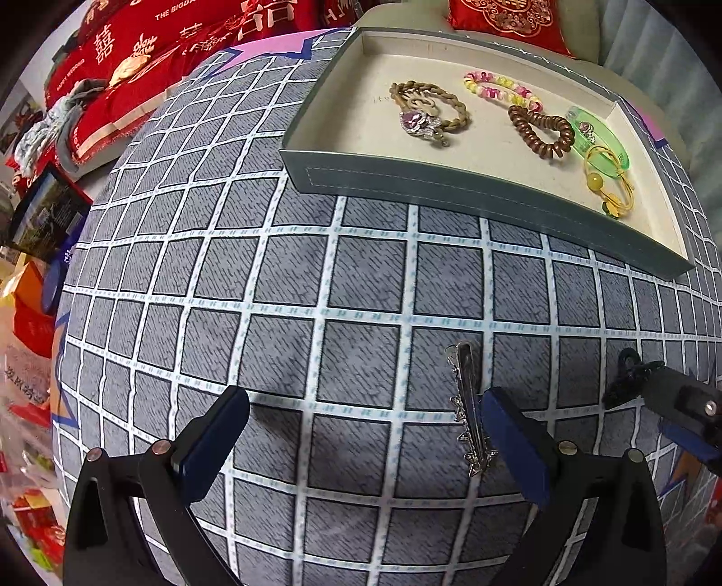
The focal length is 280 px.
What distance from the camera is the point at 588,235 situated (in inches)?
4.66

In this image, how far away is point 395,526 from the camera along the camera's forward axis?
0.100m

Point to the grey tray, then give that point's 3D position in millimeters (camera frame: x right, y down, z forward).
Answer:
[451, 185], at (41, -58, 118)

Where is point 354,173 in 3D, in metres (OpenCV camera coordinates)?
(-0.005, -0.066, 0.124)

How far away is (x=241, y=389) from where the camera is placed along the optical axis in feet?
0.344

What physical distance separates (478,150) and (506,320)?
0.361ft

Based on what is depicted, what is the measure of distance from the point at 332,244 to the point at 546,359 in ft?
0.404

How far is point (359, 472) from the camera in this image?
0.357 feet

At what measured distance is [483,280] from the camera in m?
0.128

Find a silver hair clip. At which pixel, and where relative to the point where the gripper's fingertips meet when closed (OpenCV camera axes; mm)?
[467,408], offset (46, 10, -18)

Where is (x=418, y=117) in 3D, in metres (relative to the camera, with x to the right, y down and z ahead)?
(0.034, -0.120, 0.143)

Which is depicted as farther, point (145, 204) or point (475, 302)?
point (145, 204)

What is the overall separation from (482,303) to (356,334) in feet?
0.203

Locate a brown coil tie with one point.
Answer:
(542, 131)

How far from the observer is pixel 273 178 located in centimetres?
15.3

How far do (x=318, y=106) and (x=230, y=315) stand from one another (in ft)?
0.453

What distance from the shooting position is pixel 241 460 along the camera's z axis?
0.112 metres

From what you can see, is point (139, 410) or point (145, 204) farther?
point (145, 204)

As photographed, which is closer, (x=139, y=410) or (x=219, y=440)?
(x=219, y=440)

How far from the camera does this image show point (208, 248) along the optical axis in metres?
0.143
